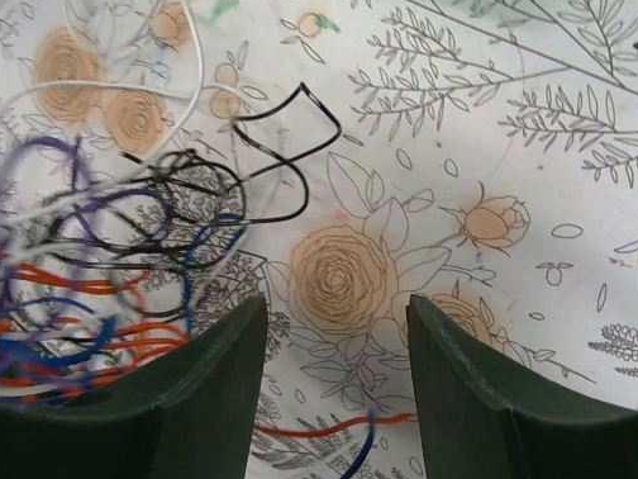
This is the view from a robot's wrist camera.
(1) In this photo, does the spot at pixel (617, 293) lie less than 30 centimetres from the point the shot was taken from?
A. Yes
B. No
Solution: A
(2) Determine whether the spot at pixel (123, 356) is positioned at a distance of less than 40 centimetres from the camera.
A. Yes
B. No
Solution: A
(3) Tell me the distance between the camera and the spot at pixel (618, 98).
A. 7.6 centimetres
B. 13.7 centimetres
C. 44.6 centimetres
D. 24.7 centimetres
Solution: B
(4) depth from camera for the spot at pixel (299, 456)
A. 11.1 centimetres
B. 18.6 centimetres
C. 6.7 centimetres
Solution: B
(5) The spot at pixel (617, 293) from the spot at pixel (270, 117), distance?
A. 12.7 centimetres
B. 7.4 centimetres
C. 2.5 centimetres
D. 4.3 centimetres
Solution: A
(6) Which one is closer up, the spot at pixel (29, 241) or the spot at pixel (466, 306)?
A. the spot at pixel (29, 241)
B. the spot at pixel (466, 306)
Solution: B
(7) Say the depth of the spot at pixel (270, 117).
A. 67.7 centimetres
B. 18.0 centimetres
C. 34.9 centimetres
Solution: B
